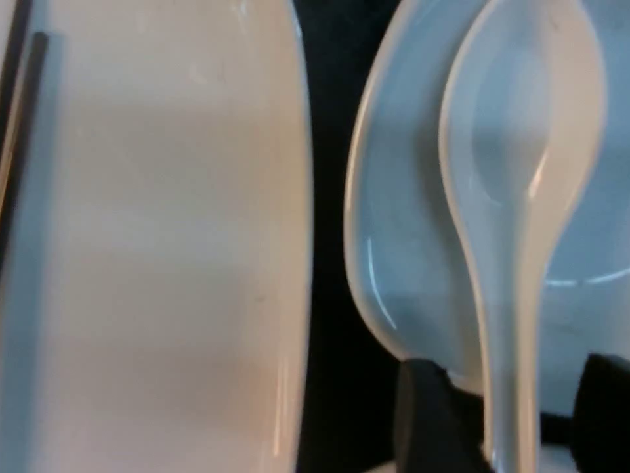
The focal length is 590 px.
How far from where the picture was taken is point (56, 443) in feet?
0.697

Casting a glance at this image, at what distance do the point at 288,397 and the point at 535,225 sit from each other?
9.4 centimetres

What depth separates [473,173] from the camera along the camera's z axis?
0.552 feet

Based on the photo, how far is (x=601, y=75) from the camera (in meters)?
0.163

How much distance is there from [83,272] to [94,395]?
45 mm

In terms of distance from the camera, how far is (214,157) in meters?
0.178

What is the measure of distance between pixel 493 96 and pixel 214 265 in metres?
0.096

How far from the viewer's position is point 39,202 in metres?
0.189

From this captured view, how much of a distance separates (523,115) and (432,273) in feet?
0.164

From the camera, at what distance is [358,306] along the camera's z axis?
174 millimetres

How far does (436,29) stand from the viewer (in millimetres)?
162

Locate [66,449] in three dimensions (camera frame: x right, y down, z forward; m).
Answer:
(-0.090, 0.077, 0.213)

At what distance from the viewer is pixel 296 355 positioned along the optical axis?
0.191 metres

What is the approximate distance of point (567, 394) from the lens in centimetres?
16.9

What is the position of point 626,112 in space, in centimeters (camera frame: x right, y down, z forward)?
(8.4, -3.3, 16.5)

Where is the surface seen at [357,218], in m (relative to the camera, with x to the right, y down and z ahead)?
(0.012, -0.005, 0.170)

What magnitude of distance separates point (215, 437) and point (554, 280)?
0.398ft
